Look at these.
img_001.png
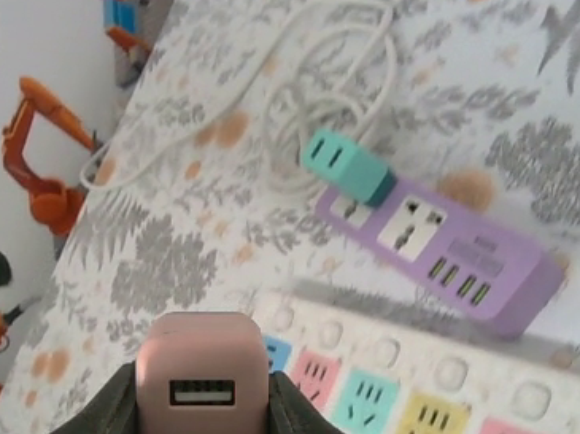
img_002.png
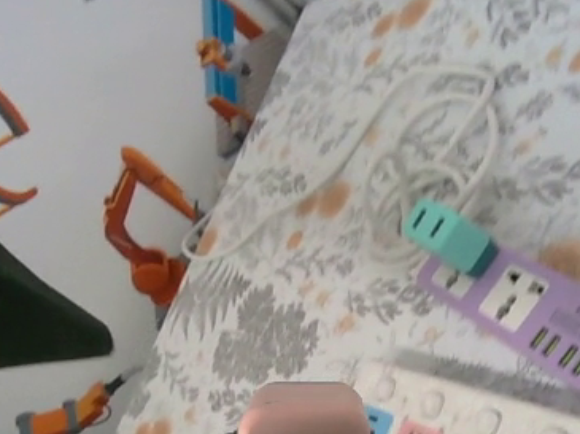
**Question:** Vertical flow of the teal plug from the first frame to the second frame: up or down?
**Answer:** down

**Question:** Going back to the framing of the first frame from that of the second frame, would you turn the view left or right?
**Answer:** right

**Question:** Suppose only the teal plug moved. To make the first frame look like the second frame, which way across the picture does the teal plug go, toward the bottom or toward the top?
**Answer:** toward the bottom

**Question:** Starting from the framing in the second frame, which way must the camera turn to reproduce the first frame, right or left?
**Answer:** right

